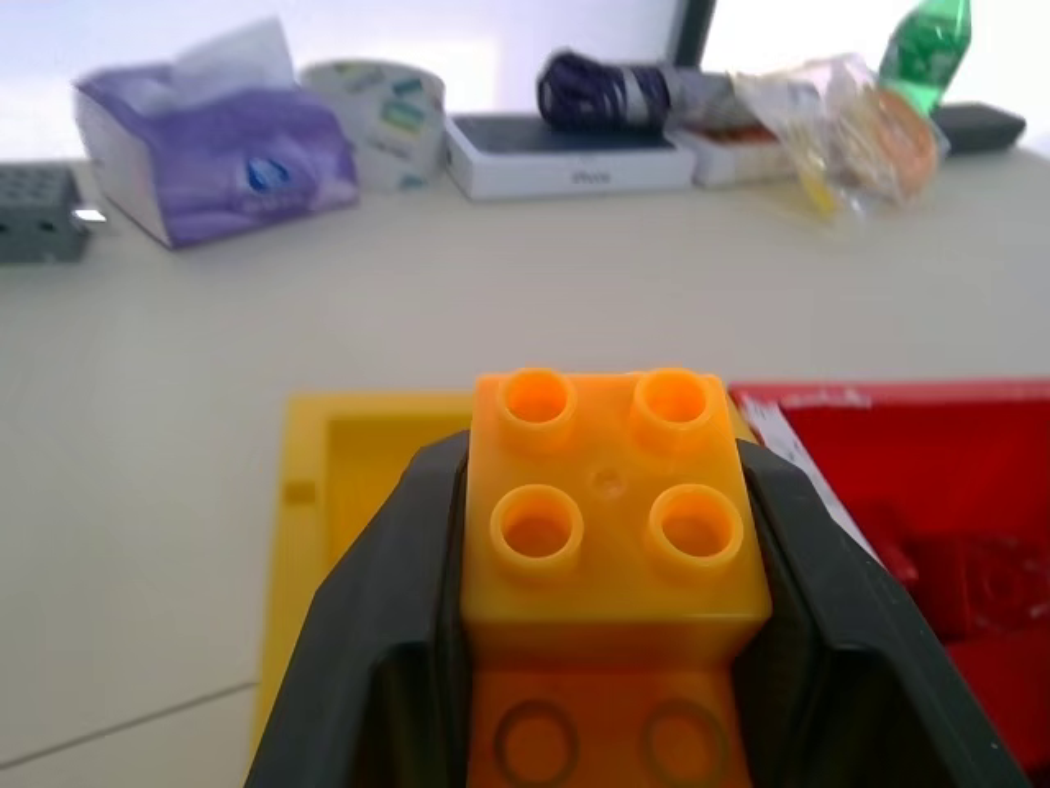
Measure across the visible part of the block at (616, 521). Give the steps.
Real size ≈ 3.4 cm
Edges: (616, 375), (616, 665)
Size in pixels = 665 - 375 = 290 px
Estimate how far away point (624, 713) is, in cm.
6.8
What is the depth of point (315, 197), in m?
0.387
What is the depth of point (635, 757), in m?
0.066
